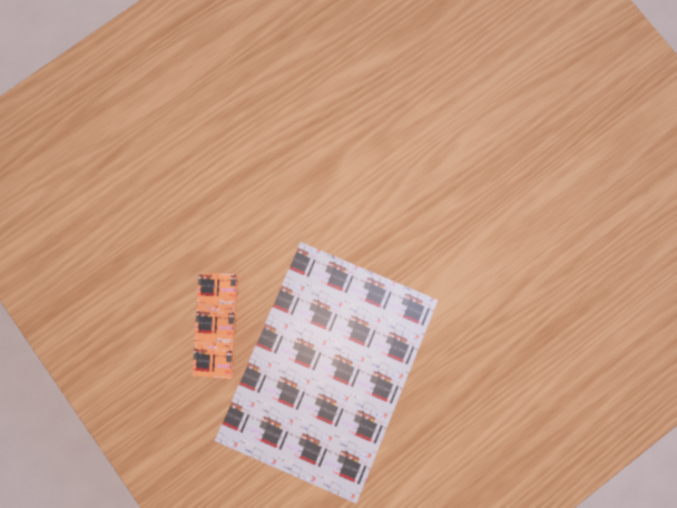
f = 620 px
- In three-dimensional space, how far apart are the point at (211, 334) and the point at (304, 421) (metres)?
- about 0.175m
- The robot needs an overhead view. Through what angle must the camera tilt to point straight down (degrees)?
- about 6°
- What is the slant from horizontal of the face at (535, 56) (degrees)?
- about 0°
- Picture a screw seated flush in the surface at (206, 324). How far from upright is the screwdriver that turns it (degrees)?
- about 20°
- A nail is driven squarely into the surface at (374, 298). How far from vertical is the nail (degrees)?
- about 0°
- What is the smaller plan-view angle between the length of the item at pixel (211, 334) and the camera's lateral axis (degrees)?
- about 88°
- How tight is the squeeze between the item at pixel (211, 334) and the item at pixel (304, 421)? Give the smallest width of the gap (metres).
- about 0.012m
